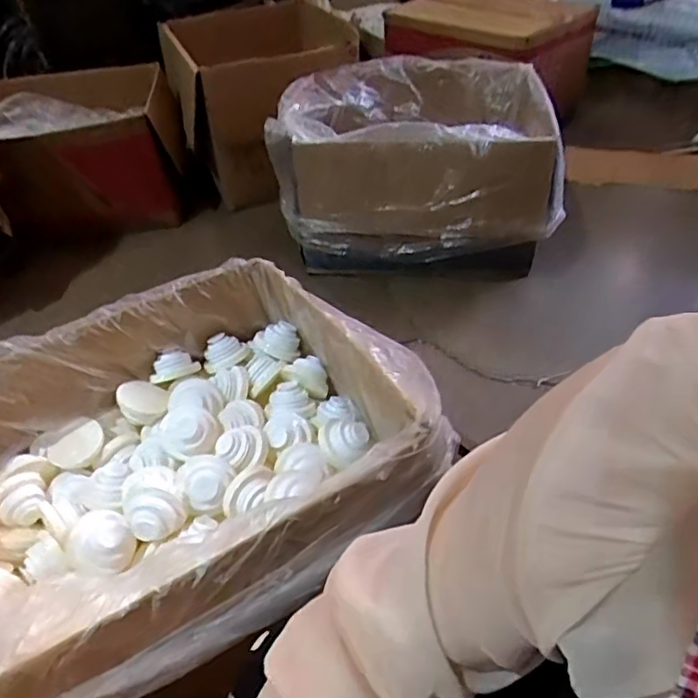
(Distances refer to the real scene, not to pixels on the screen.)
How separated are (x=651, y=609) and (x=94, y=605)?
518 millimetres

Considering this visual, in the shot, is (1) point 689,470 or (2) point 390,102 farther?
(2) point 390,102

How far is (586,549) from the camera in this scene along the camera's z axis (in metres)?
0.214

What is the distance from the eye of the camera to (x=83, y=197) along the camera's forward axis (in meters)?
1.483

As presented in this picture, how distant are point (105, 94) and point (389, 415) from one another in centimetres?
141.6

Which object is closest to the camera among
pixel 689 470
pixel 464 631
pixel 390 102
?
pixel 689 470

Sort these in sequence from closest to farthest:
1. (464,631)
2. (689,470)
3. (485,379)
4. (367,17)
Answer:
1. (689,470)
2. (464,631)
3. (485,379)
4. (367,17)

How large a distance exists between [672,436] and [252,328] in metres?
0.846

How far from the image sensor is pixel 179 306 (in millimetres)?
918

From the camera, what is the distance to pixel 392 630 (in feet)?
1.088

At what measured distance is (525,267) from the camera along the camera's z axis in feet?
4.712

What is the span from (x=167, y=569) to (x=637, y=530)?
1.675 feet

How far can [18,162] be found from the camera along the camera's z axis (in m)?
1.370

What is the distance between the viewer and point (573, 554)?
0.217m

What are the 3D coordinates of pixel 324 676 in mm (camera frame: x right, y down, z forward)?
(-14, 188, 343)

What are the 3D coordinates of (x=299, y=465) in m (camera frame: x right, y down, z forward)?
(-0.066, 0.156, 0.800)

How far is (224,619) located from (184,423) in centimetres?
29.8

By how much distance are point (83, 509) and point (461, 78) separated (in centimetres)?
139.2

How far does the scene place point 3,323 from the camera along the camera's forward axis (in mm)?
1438

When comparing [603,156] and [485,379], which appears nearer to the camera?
[485,379]

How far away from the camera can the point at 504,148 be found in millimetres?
1258

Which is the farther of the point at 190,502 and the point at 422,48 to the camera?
the point at 422,48

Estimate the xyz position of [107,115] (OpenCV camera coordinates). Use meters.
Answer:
(-0.702, -0.679, 1.734)
